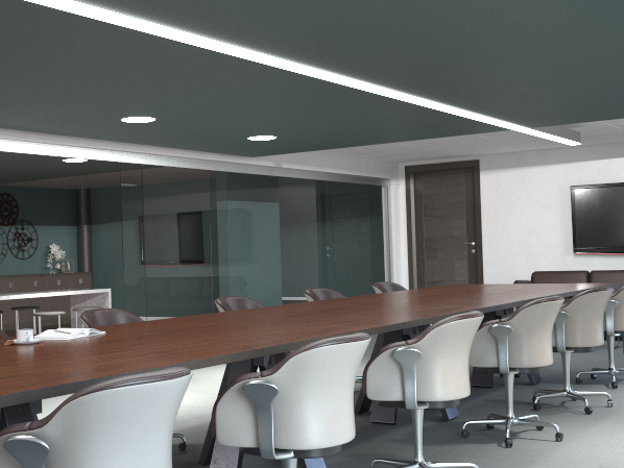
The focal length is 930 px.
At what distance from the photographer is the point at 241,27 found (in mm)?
4053

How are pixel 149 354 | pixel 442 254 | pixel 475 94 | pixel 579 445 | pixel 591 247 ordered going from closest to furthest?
pixel 149 354
pixel 579 445
pixel 475 94
pixel 591 247
pixel 442 254

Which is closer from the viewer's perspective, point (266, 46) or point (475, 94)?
point (266, 46)

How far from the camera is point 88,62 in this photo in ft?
15.1

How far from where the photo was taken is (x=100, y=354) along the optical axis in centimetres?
315

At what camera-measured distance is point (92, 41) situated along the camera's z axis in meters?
4.17

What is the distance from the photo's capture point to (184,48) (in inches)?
173

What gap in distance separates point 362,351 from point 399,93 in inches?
123

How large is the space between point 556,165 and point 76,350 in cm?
910

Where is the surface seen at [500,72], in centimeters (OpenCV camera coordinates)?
(108, -93, 541)

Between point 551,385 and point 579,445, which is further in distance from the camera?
point 551,385

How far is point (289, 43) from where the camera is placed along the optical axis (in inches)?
173

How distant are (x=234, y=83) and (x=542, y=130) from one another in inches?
154

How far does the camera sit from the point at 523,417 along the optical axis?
514cm

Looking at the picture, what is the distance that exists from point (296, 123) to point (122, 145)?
1.70m

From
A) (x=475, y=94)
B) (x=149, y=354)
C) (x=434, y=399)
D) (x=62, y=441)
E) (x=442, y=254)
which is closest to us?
(x=62, y=441)

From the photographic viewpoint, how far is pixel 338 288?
11226 mm

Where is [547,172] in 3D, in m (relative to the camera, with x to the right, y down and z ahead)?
(2.86, -0.75, 11.55)

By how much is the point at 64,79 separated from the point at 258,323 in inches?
71.4

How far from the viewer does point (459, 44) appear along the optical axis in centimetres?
461

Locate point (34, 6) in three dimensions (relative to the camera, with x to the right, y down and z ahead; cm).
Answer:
(-108, -89, 356)

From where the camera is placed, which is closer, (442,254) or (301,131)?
(301,131)

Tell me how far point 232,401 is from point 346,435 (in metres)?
0.40
